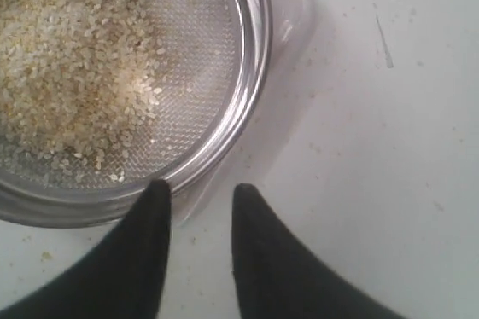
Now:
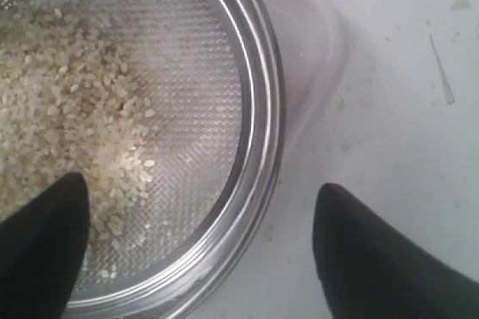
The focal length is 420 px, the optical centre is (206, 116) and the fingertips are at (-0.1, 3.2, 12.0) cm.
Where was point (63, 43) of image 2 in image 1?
out of view
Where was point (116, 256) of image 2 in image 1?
[124, 163]
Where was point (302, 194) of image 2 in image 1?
[275, 133]
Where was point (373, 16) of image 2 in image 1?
out of view
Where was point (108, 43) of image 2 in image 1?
out of view
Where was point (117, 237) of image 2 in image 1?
[126, 148]
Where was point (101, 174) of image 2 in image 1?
[119, 92]
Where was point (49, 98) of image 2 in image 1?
[86, 24]
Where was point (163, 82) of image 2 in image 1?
[173, 28]
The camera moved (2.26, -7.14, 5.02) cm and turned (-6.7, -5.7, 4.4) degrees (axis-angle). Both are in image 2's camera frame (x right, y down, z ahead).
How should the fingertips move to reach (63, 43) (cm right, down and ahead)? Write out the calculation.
Match in image 1: out of view, so can't triangulate
Estimated depth ≈ 21.6 cm
Right of the camera = (x − centre x) × depth ÷ focal length = (63 − 206) × 21.6 ÷ 420 = -7.4 cm
Down from the camera = (y − centre y) × depth ÷ focal length = (43 − 116) × 21.6 ÷ 420 = -3.8 cm
Offset = (right, down, depth) − fingertips = (-7.4, -3.8, 21.6) − (-0.1, 3.2, 12.0) = (-7.3, -7.0, 9.6) cm
Between the fingers? no
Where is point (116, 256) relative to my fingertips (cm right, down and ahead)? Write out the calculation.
Match in image 1: (124, 163)
Lens distortion: small
Corrected for the turn = (124, 163) rotated by (6.7, 5.7, -4.4) degrees = (169, 118)
Disparity in y = 118 − 256 = -138 px
Pixels from centre = 118 − 116 = 2 px
Depth = (focal length × move down − pixels from centre × move ahead) ÷ disparity = (420 × (-7.14) − 2 × 5.02) ÷ (-138) = (-2998.8 − 10.04) ÷ (-138) = -3008.84 ÷ (-138) = 21.8 cm
Right of the camera = (x − centre x) × depth ÷ focal length = (116 − 206) × 21.8 ÷ 420 = -4.7 cm
Down from the camera = (y − centre y) × depth ÷ focal length = (256 − 116) × 21.8 ÷ 420 = 7.3 cm
Offset = (right, down, depth) − fingertips = (-4.7, 7.3, 21.8) − (-0.1, 3.2, 12.0) = (-4.6, 4.1, 9.8) cm
Between the fingers? no
